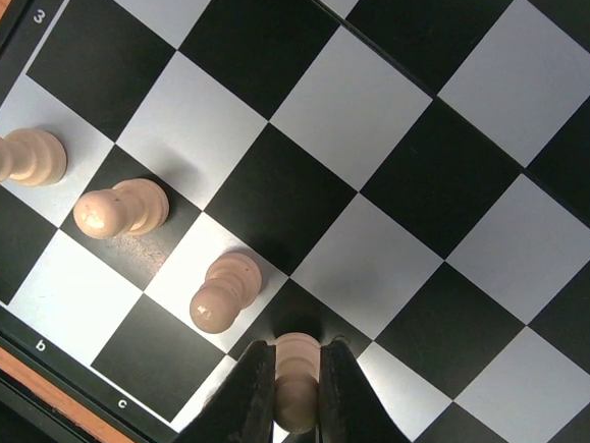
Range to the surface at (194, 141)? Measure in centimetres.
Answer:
Roughly 11 cm from the viewpoint.
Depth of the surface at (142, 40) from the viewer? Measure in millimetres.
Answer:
It's about 109 mm away.
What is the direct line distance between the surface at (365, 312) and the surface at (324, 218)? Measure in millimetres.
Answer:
The distance is about 30 mm.
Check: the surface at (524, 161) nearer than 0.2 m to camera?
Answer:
Yes.
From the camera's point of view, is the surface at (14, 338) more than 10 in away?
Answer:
No.
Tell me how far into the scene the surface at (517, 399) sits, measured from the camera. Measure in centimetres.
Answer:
That's 12 cm.
